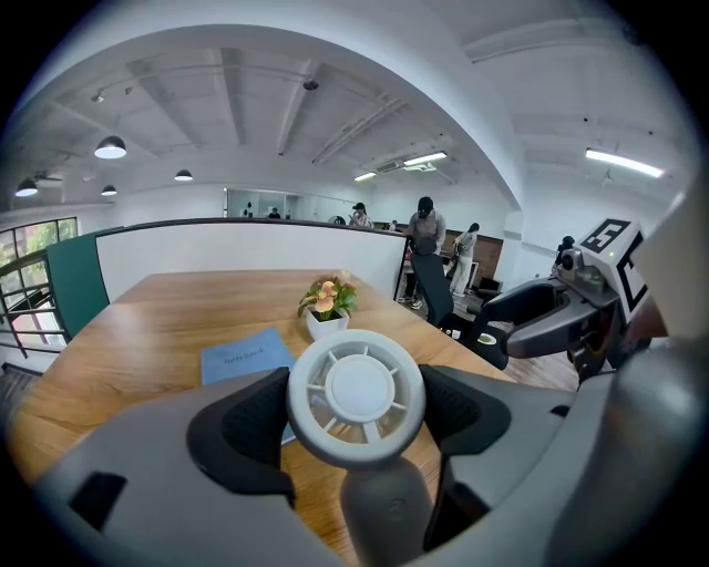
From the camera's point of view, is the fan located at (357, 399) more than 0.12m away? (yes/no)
no
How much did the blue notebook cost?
Can't tell from the photo
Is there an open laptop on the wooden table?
No
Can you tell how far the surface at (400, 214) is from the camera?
~5.23m
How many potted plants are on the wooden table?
One
